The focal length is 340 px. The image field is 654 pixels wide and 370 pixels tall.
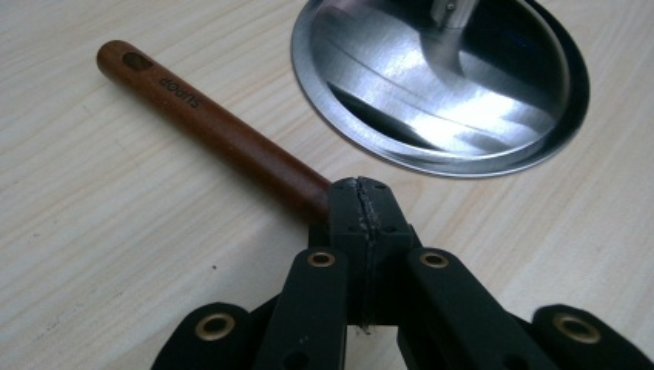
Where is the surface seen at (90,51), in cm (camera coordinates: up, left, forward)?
(6.5, 11.6, 16.3)

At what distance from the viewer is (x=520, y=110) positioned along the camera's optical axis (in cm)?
15.3

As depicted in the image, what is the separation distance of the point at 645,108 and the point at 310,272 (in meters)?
0.19

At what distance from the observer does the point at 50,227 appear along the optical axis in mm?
122

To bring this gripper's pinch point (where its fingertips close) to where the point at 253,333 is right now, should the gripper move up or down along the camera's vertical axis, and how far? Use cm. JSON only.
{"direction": "down", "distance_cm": 1.9}

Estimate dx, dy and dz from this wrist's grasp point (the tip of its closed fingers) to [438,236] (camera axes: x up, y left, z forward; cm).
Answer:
(-1.3, -3.2, 1.4)

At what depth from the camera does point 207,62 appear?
16.2 cm

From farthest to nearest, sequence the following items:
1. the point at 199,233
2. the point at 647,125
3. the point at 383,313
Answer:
the point at 647,125 → the point at 199,233 → the point at 383,313

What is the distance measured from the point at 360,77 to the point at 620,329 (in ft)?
0.46

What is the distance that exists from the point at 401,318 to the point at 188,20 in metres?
0.18

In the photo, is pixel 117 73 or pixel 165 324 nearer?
pixel 165 324

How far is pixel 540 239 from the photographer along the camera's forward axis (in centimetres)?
12.8

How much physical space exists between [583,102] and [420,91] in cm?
8.0

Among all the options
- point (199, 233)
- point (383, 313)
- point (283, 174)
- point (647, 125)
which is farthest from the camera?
point (647, 125)

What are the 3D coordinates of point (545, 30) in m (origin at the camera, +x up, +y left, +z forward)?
(0.083, -0.118, 0.177)

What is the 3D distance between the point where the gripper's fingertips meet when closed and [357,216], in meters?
0.03

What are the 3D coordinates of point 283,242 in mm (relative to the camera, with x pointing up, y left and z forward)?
(-22, 16, 123)

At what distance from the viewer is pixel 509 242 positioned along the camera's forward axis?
0.13 metres

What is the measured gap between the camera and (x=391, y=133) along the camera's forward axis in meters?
0.14

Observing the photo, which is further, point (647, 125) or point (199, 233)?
point (647, 125)

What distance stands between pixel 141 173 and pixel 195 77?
0.174 feet

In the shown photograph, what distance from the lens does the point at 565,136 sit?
0.15 meters

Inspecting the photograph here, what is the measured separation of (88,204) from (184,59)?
0.08 m

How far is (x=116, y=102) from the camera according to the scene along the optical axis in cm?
14.9

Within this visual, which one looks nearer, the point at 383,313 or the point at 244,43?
the point at 383,313

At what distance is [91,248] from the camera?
119mm

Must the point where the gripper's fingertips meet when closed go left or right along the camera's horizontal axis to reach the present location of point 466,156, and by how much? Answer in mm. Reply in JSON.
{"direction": "right", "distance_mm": 49}
